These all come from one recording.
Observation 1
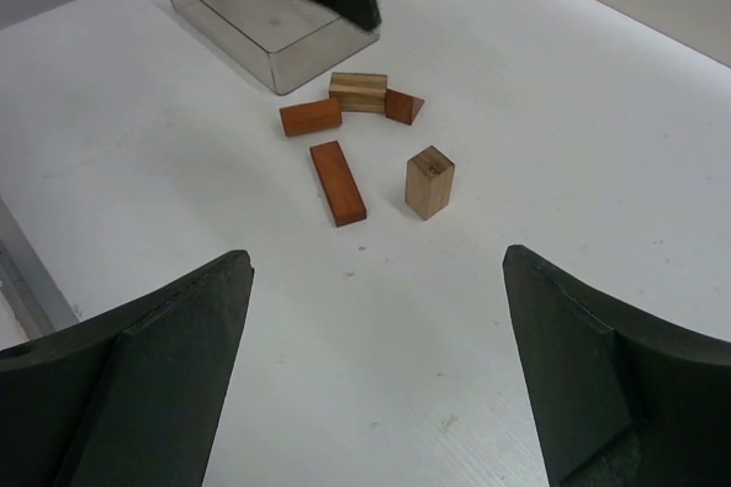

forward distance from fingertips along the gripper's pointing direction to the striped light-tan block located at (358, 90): 0.32 m.
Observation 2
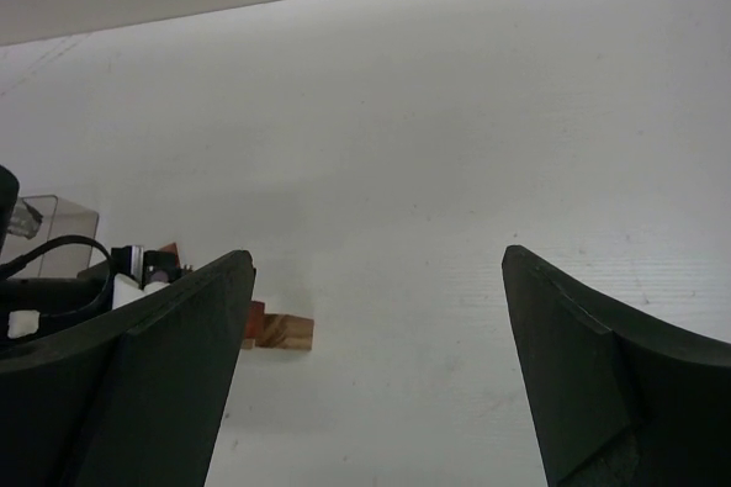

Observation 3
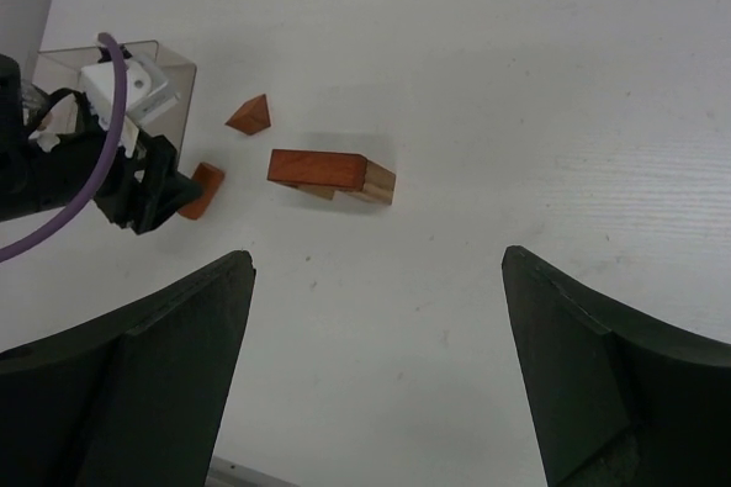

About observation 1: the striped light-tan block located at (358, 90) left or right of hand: Left.
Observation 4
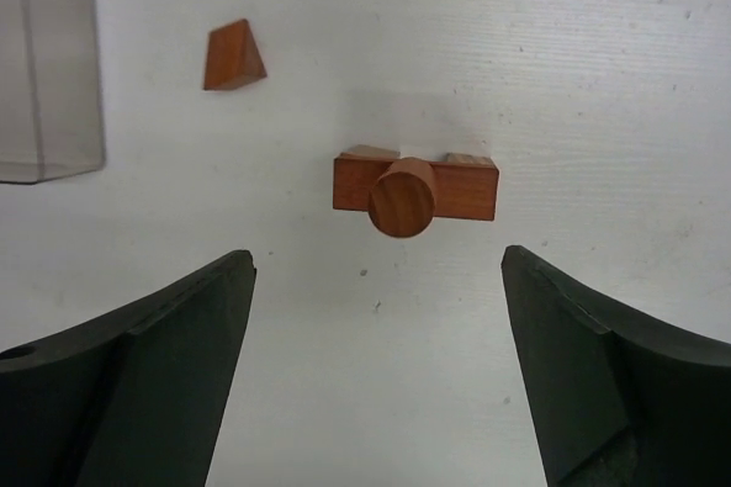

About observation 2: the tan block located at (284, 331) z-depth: 0.42 m.
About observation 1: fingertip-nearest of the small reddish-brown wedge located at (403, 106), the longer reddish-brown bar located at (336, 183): The longer reddish-brown bar.
